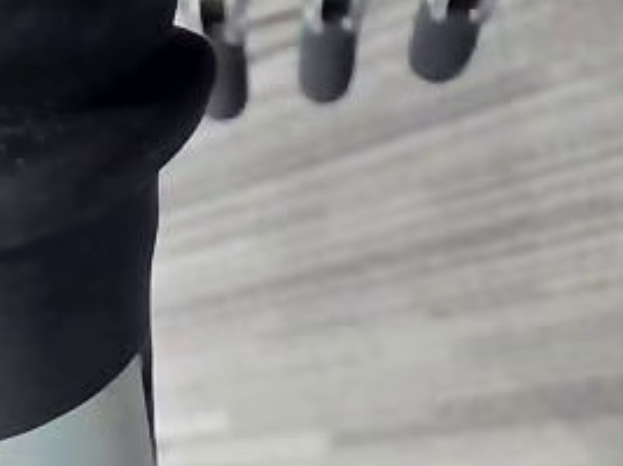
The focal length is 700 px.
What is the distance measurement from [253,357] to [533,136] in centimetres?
33.7

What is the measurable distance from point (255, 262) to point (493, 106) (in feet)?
0.88

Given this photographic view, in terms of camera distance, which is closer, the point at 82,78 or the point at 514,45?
the point at 82,78

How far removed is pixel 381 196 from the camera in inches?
25.40

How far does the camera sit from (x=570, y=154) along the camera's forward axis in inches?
22.87

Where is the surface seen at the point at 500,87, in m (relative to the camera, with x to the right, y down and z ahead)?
(0.159, -0.124, 0.598)

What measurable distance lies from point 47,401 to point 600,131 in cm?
57.2

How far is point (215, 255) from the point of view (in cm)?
72.0

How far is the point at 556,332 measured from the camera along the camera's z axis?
1.949 feet

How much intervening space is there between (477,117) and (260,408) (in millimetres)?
347

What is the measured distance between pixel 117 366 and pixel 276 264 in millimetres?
617

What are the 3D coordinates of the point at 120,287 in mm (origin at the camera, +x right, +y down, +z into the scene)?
(-19, 5, 71)

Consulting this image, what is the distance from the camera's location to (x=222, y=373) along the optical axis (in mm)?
724

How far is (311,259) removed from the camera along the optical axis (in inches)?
26.66

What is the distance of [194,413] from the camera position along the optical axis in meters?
0.74

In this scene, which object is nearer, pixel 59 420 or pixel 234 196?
pixel 59 420

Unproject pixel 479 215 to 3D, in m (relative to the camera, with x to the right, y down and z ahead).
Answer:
(0.142, -0.016, 0.612)

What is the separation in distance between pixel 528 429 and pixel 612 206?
0.20 metres

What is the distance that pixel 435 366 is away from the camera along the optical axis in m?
0.64

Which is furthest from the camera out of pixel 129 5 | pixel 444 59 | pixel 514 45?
pixel 514 45

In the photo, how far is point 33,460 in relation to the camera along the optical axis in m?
0.07

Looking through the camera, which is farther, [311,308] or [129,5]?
[311,308]

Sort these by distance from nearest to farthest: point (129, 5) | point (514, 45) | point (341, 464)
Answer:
1. point (129, 5)
2. point (514, 45)
3. point (341, 464)
